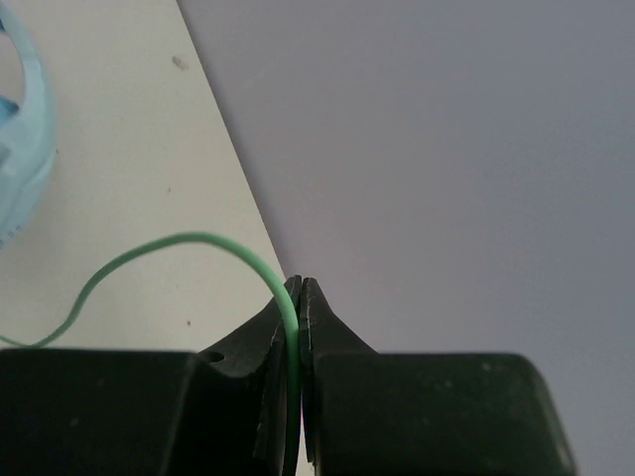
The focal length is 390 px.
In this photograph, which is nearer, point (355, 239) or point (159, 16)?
point (355, 239)

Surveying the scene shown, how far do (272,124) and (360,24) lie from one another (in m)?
0.220

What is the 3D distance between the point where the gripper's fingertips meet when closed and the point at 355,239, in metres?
0.493

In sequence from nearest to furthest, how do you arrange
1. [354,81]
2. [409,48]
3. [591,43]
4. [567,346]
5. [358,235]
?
[591,43] < [567,346] < [409,48] < [354,81] < [358,235]

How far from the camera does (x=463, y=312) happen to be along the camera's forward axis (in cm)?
55.6

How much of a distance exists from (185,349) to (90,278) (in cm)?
15.5

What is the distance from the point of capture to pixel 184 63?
71.0 centimetres

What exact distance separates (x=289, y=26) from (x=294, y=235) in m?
0.349

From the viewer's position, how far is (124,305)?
1.628 feet

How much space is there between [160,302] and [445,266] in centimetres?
40.5

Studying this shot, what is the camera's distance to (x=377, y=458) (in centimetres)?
2.9

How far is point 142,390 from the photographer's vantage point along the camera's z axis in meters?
0.032

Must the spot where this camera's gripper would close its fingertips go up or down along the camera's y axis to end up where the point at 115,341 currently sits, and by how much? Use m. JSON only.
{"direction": "down", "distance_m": 0.104}

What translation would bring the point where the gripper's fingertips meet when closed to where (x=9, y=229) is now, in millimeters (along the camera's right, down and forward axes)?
(-199, -26, 106)

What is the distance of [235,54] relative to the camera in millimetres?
704

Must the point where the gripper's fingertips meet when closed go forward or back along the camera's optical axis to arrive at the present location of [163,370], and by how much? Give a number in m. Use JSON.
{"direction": "back", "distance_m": 0.117}

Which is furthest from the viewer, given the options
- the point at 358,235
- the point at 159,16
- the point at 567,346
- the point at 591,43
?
the point at 159,16

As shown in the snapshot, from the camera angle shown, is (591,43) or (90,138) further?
(90,138)

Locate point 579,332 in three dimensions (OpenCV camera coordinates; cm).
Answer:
(32.5, 11.0, 47.7)

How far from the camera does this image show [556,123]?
45.3cm

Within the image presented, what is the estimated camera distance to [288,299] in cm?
11.5

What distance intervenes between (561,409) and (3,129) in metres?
0.647

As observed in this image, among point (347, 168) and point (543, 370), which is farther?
point (347, 168)

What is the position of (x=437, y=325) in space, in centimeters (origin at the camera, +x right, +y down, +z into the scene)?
(17.9, 12.3, 58.3)

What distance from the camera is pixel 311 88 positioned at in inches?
24.71

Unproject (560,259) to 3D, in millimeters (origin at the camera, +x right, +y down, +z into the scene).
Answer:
(299, 19, 475)

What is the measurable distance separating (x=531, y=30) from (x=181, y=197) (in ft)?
1.720
